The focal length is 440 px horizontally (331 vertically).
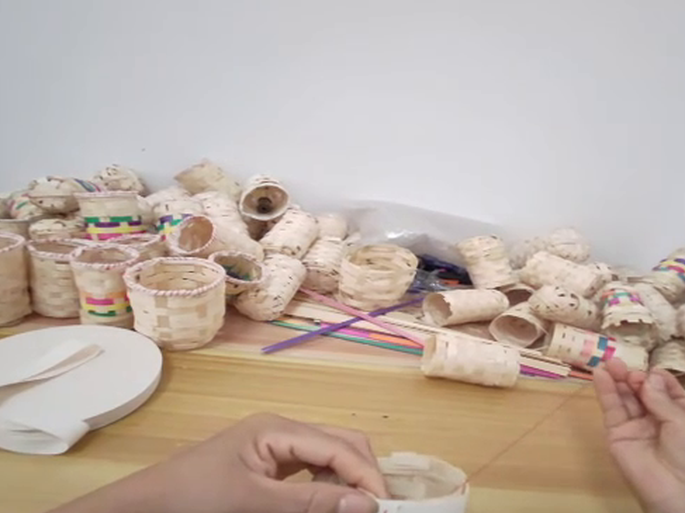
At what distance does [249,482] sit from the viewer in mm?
192

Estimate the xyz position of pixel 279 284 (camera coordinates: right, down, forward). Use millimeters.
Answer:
(-76, 47, 553)

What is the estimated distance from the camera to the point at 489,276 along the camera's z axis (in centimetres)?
64.6

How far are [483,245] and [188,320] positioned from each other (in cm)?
42.6

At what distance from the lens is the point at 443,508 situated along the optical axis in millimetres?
194

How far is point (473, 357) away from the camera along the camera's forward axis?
0.46 metres

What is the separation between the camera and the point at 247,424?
0.22 metres

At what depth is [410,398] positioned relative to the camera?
1.433ft

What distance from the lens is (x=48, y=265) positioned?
1.549 ft

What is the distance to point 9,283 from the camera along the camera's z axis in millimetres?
460

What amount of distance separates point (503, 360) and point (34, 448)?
0.41m

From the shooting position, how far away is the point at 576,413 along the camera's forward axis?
17.52 inches

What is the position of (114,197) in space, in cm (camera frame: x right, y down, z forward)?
(-26.3, -8.9, 53.3)

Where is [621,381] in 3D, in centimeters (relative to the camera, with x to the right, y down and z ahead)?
(20.9, 12.4, 31.6)

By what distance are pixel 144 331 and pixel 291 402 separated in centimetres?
17.4
